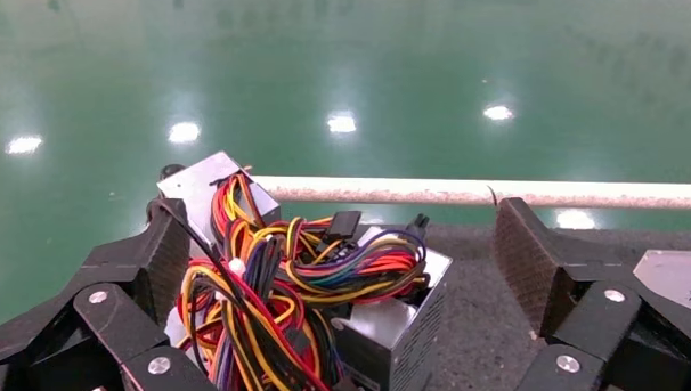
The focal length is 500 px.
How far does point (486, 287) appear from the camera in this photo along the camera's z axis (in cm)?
51.6

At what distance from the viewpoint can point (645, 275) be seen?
0.441 metres

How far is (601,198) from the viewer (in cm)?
53.5

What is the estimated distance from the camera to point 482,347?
463 millimetres

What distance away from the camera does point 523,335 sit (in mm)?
474

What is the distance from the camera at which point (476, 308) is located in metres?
0.496

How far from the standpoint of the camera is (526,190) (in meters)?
0.540

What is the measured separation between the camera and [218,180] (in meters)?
0.385

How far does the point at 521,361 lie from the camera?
45.3cm
